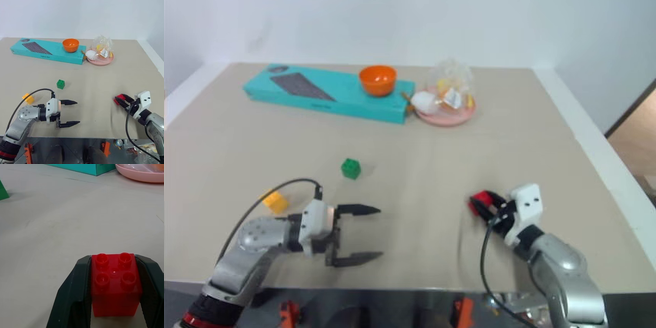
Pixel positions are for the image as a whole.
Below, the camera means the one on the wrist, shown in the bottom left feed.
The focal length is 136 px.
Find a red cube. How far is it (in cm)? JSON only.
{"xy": [116, 283], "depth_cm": 7.5}
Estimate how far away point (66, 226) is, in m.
0.177
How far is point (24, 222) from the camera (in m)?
0.190
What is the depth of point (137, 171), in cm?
27.6
